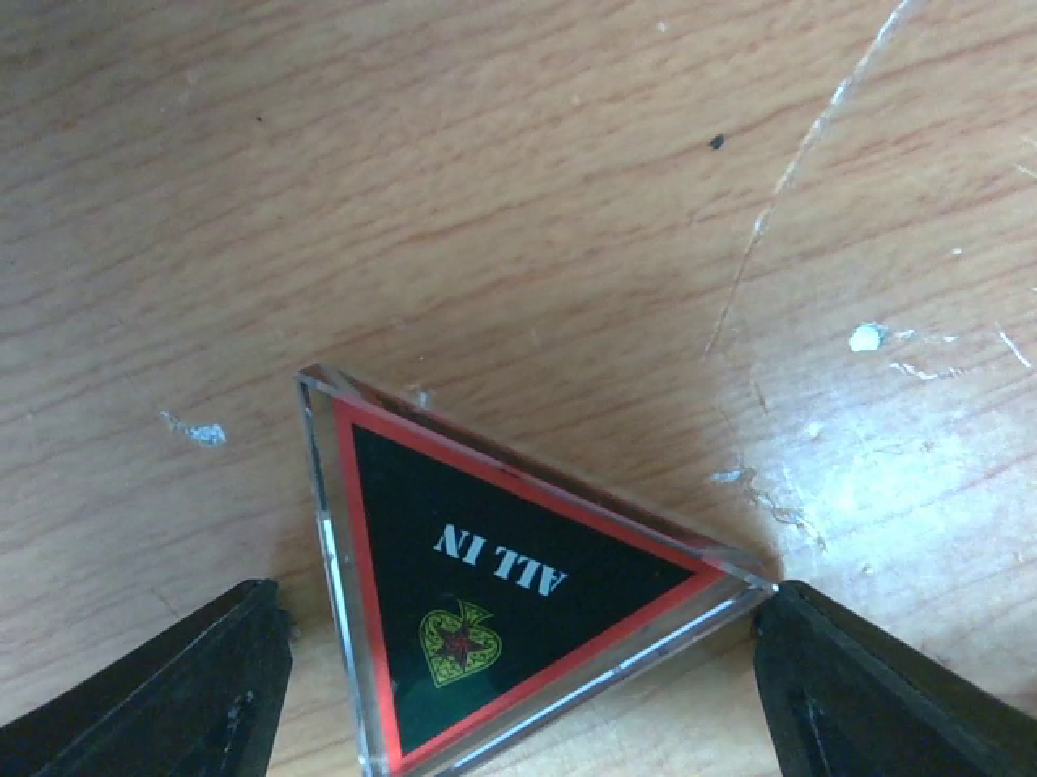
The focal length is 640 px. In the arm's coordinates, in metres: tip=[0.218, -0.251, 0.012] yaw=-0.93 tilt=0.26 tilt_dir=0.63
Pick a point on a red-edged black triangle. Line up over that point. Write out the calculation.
Red-edged black triangle: at (503, 581)
Spot straight below the gripper: (522, 622)
Offset right in the picture ≈ -0.003 m
Offset up in the picture ≈ 0.009 m
Picture right, in the arm's axes = (cos(yaw), sin(yaw)) = (cos(-0.93), sin(-0.93)) = (0.598, -0.802)
Picture up, in the arm's axes = (-sin(yaw), cos(yaw)) = (0.802, 0.598)
Move = offset right · picture right + offset up · picture up = -0.003 · (0.598, -0.802) + 0.009 · (0.802, 0.598) = (0.005, 0.008) m
Target = tip + move = (0.218, -0.251) + (0.005, 0.008) = (0.223, -0.243) m
Length of the move = √(0.005² + 0.008²) = 0.009 m
Lined up before moving (within 0.02 m)? 0.009 < 0.02, so yes
